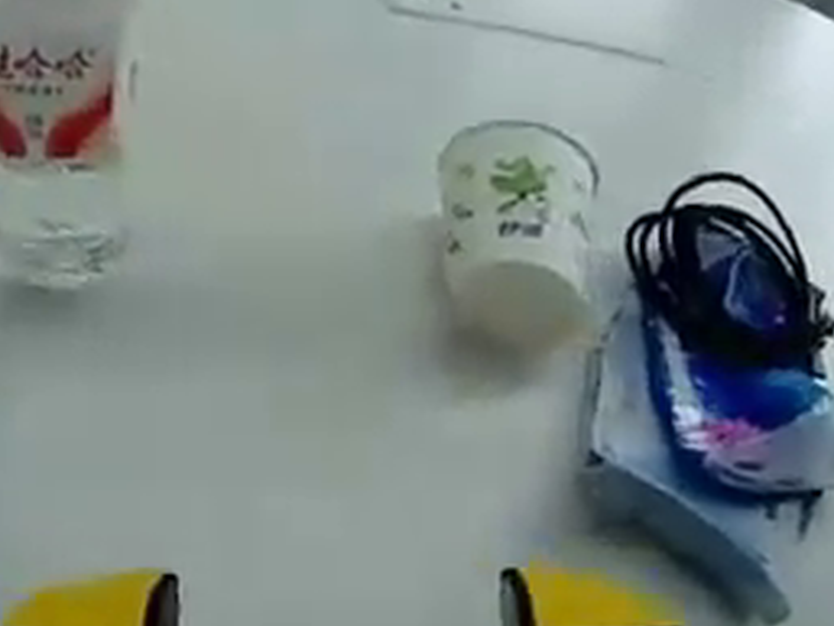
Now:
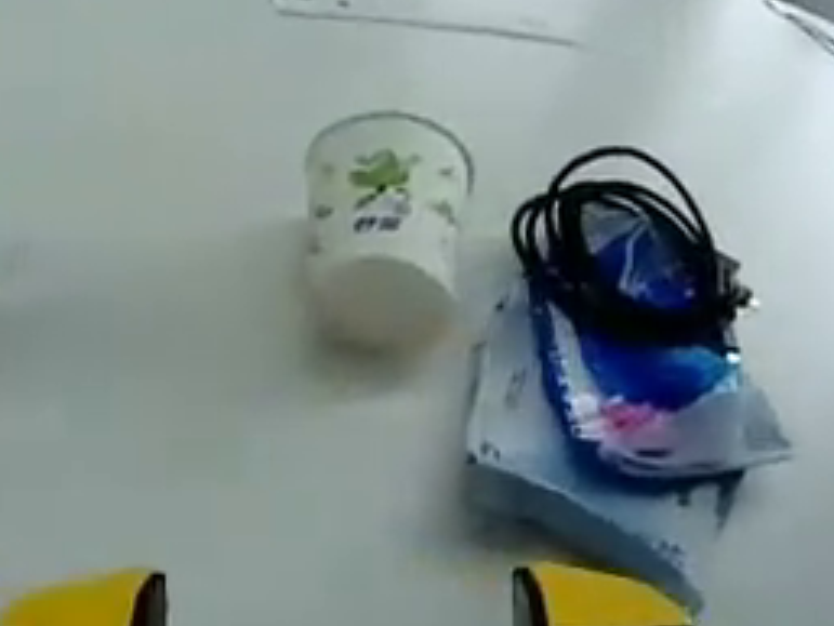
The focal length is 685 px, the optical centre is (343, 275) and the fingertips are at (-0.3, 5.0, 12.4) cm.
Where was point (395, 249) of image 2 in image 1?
[536, 255]
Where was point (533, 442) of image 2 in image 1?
[646, 448]
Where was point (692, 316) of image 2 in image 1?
[785, 340]
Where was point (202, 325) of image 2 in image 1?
[337, 314]
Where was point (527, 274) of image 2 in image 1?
[638, 286]
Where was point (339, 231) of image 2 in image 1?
[481, 234]
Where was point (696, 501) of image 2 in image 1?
[781, 515]
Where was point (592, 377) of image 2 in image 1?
[695, 391]
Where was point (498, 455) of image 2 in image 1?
[618, 457]
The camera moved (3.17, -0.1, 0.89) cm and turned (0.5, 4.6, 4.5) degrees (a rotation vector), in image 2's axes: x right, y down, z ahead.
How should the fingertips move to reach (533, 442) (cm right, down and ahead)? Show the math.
Same point in image 1: (646, 448)
Lens distortion: too large to triangulate
Depth by eye ≈ 23.6 cm
Right of the camera ≈ 6.9 cm
Down from the camera ≈ 6.0 cm
Offset = (right, down, depth) − fingertips = (6.9, 6.0, 23.6) − (-0.3, 5.0, 12.4) = (7.2, 1.0, 11.2) cm
Between the fingers? no
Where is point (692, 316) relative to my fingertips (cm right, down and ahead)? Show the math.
Same point in image 1: (785, 340)
Lens distortion: too large to triangulate
Depth by eye ≈ 27.8 cm
Right of the camera ≈ 15.7 cm
Down from the camera ≈ 1.8 cm
Offset = (right, down, depth) − fingertips = (15.7, 1.8, 27.8) − (-0.3, 5.0, 12.4) = (16.0, -3.2, 15.4) cm
Between the fingers? no
